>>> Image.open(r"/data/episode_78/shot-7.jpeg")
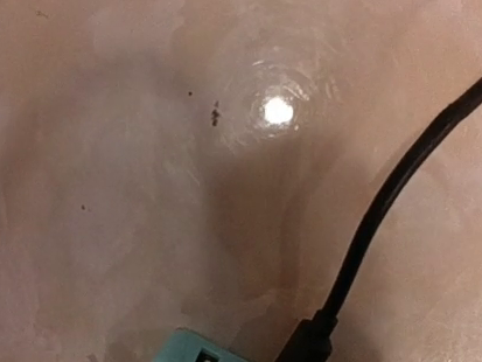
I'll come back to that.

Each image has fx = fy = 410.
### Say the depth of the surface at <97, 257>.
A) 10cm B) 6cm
A) 10cm

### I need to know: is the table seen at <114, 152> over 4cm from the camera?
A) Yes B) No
A) Yes

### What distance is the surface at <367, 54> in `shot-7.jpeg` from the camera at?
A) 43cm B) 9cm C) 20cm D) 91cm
B) 9cm

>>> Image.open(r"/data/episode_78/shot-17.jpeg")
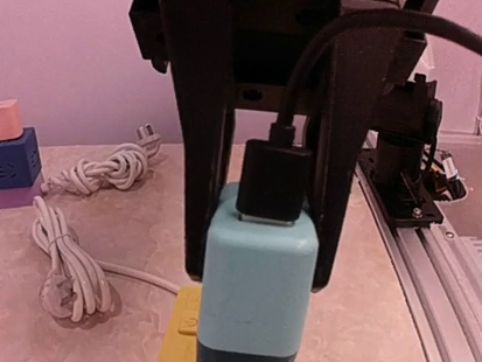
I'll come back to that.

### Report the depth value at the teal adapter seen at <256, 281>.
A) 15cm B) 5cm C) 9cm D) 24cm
C) 9cm

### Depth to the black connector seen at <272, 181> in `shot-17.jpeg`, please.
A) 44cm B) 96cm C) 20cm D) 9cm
D) 9cm

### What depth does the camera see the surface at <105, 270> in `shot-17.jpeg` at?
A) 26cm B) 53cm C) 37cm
C) 37cm

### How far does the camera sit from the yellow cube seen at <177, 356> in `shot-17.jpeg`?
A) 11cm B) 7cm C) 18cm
C) 18cm

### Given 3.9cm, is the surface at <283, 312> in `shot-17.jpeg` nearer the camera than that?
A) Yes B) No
B) No

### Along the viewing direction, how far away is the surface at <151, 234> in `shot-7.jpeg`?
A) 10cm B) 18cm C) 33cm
A) 10cm

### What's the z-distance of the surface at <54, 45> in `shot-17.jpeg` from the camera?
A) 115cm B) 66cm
B) 66cm

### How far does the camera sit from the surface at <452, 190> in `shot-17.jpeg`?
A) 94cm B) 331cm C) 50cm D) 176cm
C) 50cm

